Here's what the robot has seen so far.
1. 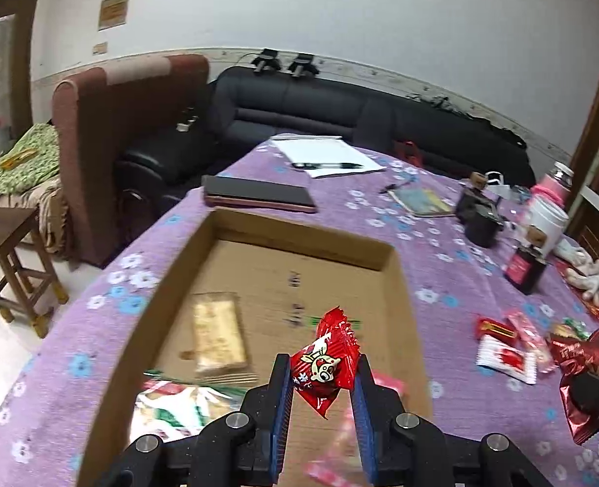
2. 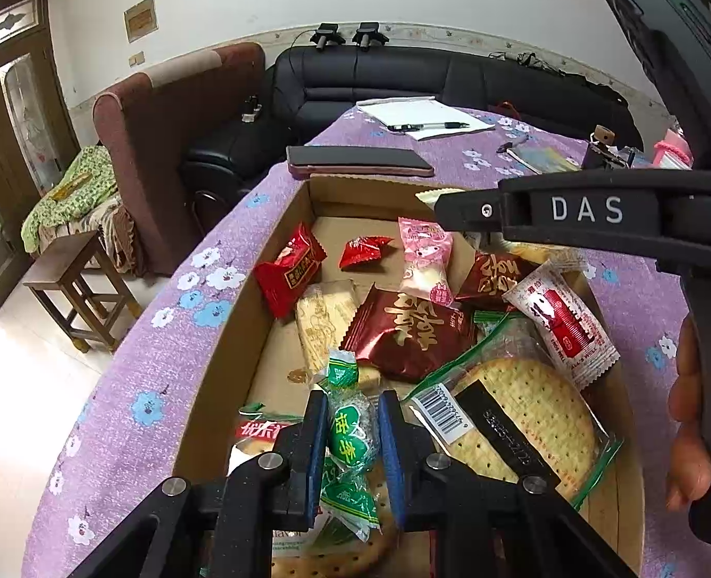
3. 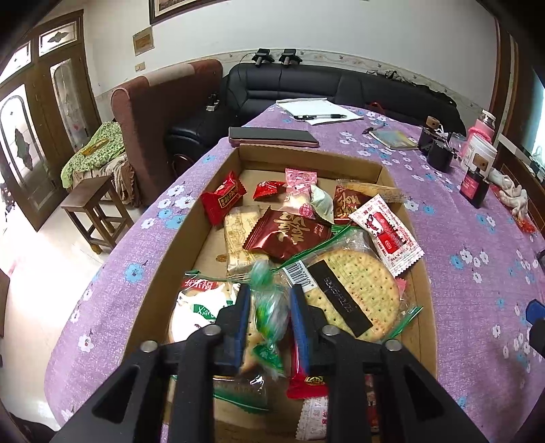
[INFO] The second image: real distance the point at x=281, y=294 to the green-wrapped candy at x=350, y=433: 101mm
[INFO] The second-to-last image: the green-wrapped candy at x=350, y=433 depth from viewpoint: 102mm
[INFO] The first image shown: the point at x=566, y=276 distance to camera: 410mm
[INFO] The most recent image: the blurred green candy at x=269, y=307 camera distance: 106mm
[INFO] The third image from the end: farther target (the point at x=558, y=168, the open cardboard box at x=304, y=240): the point at x=558, y=168
